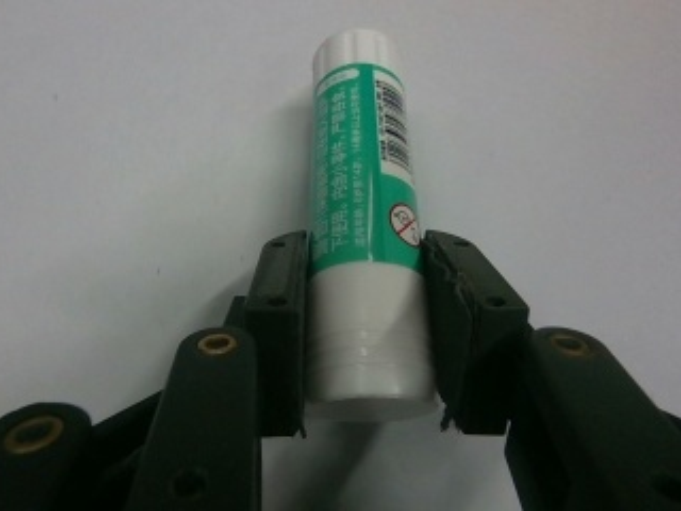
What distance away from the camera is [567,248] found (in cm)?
13.2

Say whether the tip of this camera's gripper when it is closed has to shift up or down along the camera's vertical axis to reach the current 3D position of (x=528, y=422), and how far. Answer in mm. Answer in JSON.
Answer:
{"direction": "down", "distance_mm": 17}

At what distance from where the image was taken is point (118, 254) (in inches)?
4.61

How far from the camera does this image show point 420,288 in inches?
3.26

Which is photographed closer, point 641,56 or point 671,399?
point 671,399

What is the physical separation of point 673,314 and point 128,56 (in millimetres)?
180

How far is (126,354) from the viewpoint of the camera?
0.106 metres

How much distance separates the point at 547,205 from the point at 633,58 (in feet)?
0.268

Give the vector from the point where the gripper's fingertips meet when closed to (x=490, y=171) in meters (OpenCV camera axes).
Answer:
(0.041, -0.033, 0.028)

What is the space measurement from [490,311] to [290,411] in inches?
1.33

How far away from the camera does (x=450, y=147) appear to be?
14.4 cm

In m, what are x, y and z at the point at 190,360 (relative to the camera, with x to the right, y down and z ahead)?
(-0.021, 0.015, 0.064)

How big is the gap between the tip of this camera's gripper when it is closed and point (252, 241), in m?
0.032

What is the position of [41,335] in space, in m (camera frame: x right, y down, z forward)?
(-0.071, 0.019, 0.106)

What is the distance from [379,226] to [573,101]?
115 millimetres

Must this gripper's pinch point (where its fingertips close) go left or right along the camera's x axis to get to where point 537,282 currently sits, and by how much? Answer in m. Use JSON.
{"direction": "right", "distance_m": 0.048}

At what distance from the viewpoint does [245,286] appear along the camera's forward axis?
0.384ft

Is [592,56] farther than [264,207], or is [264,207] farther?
[592,56]

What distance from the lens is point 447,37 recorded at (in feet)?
0.551

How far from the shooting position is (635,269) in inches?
5.17

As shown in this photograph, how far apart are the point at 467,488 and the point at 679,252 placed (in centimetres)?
9.3

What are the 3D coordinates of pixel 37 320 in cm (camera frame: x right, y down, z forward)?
(-7.3, 1.6, 10.7)

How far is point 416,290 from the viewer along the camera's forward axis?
0.081m

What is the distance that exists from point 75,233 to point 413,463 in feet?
0.334

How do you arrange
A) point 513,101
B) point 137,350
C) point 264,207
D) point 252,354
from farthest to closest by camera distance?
1. point 513,101
2. point 264,207
3. point 137,350
4. point 252,354

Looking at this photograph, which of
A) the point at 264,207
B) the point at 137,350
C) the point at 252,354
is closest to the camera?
the point at 252,354

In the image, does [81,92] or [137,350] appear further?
[81,92]
